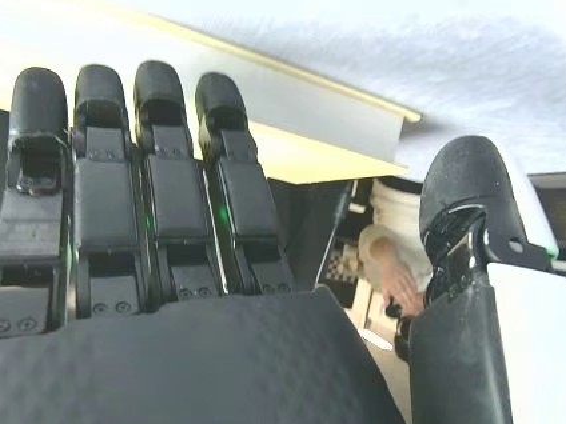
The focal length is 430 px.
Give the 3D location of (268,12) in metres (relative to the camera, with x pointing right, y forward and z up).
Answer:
(-0.005, 0.148, 0.067)

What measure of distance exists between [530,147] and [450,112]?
0.061 metres

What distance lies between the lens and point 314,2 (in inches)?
5.34

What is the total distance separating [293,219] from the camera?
31.75 inches

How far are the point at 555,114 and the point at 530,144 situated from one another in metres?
0.050

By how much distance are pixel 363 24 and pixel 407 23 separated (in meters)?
0.014

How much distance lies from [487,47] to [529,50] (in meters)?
0.012

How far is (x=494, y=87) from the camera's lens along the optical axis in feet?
0.552

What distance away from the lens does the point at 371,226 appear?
4.851 feet

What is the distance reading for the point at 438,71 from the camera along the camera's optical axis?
0.545 feet

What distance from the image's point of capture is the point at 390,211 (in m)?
1.440

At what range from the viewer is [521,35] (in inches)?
5.04

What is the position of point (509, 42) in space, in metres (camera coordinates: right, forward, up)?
(0.070, 0.134, 0.053)

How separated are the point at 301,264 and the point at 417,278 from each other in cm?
66.8

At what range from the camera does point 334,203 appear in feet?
2.871

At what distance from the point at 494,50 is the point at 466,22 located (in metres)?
0.019

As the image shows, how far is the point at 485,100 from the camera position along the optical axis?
184 millimetres

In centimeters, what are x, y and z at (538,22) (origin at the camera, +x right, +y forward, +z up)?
(7.1, 11.9, 5.3)
